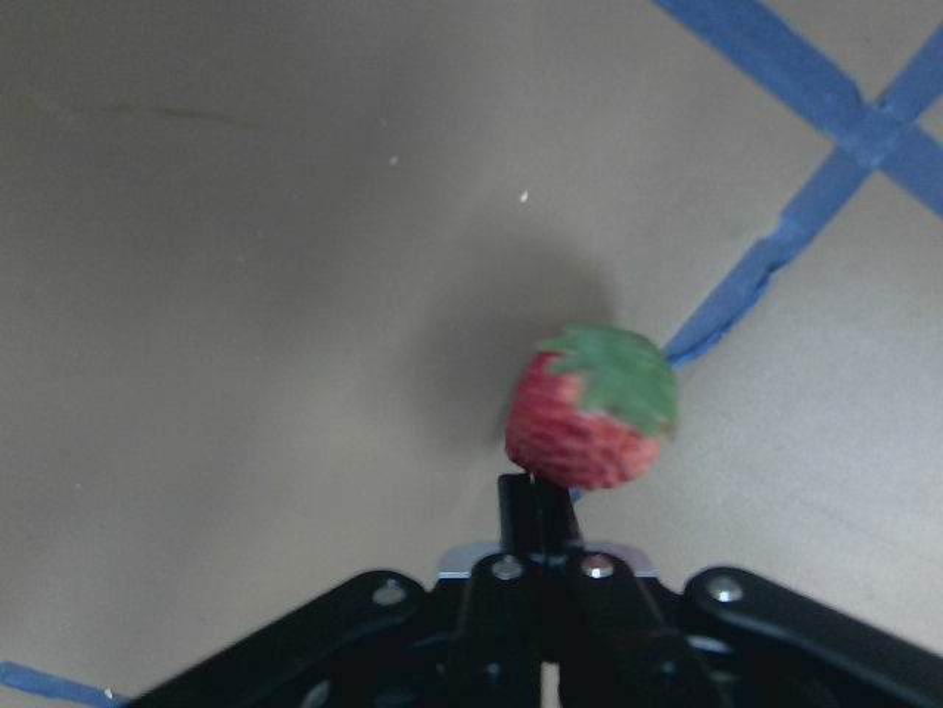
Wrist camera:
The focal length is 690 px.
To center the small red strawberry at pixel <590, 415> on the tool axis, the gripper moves 1 cm to the right and 3 cm up.
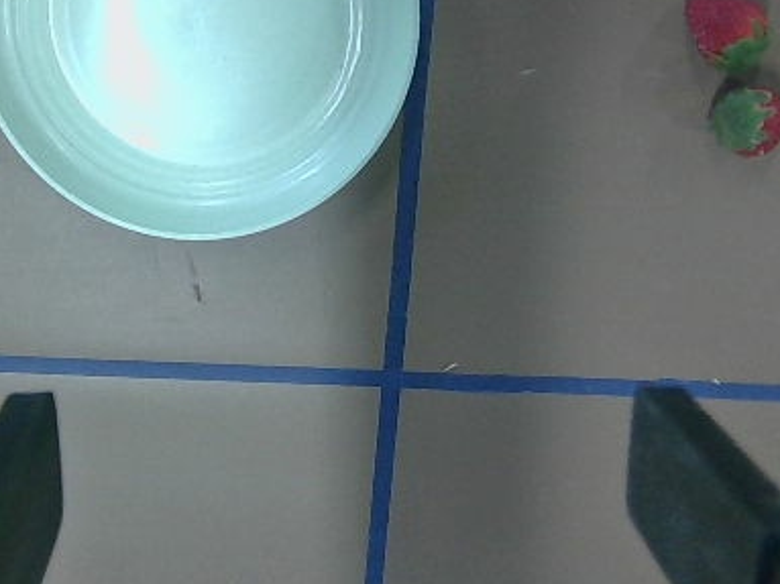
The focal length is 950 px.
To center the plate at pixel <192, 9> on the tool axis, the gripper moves 6 cm to the left and 6 cm up.
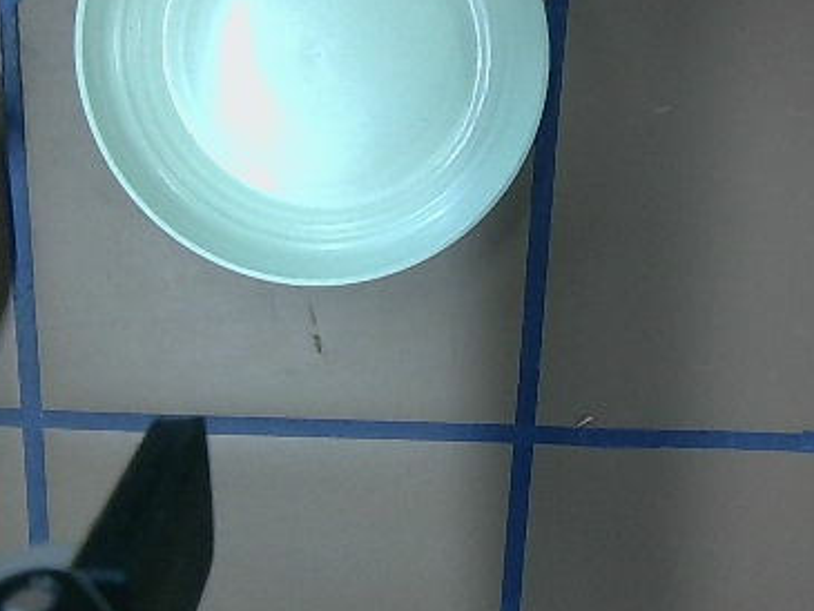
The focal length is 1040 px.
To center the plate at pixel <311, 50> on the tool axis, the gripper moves 8 cm to the left and 3 cm up.
